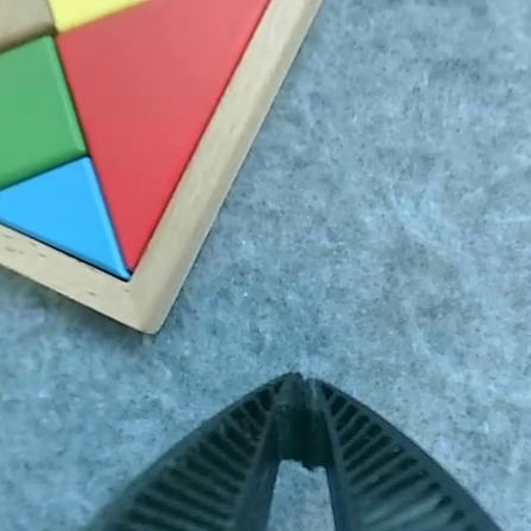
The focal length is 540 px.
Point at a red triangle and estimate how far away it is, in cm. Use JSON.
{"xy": [150, 68], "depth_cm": 14.0}
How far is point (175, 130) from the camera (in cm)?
13.8
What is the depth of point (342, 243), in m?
0.14
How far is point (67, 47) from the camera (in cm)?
14.2
